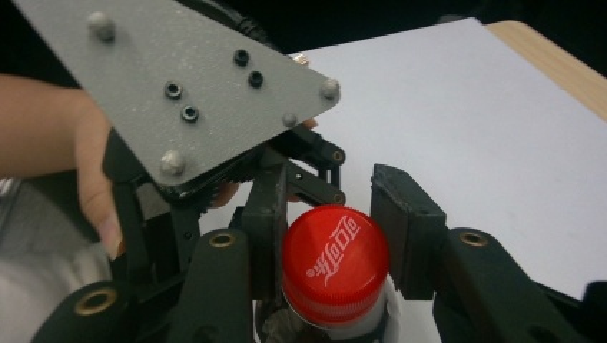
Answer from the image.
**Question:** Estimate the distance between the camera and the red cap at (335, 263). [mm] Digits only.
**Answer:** 91

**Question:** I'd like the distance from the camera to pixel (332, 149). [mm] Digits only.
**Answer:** 159

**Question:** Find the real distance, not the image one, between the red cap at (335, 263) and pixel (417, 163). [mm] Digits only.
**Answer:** 282

